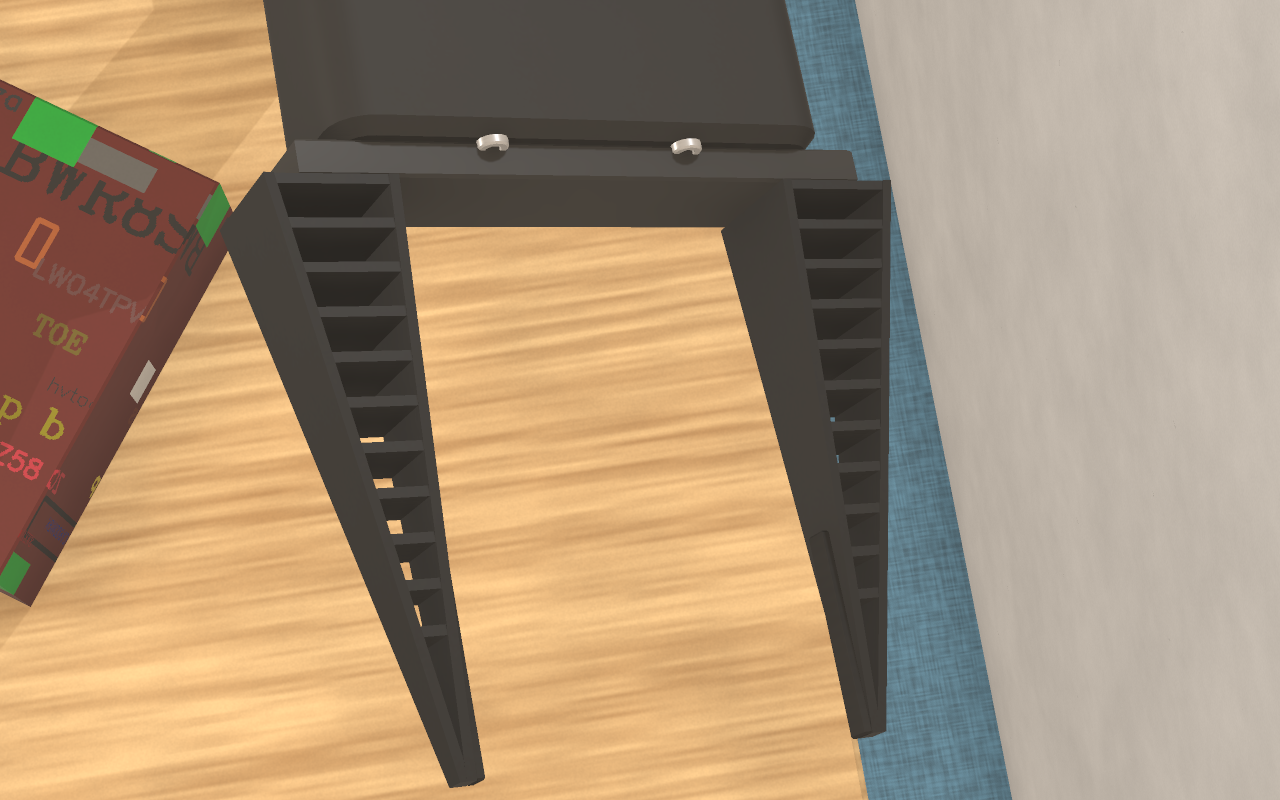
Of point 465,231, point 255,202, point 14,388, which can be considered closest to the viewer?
point 255,202

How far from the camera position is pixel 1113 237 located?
93.2 centimetres

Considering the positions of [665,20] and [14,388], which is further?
[14,388]

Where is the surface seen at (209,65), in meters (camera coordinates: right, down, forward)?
(-0.133, -0.104, 0.733)

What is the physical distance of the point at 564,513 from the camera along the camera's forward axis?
0.701 meters

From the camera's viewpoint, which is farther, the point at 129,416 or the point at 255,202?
the point at 129,416

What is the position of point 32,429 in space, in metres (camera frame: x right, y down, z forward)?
(-0.169, 0.008, 0.660)

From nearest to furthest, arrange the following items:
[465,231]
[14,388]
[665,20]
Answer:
1. [665,20]
2. [14,388]
3. [465,231]

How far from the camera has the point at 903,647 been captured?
4.387 feet

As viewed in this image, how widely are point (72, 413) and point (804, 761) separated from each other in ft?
0.757

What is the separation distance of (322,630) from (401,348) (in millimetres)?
355

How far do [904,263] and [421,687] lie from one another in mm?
1080

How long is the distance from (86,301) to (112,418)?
0.036m

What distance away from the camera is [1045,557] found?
1.141 metres

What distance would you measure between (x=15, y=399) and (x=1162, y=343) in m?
0.434

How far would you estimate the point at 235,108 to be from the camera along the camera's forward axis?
2.394ft

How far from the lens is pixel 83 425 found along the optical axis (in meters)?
0.661

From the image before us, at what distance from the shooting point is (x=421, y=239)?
0.721 m

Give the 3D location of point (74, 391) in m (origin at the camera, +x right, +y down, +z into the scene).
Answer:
(-0.158, -0.002, 0.663)

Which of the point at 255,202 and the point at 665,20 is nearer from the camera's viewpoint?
the point at 255,202

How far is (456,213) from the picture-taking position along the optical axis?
0.371 metres

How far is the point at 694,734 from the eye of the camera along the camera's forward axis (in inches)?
26.98

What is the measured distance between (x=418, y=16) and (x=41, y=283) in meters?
0.341
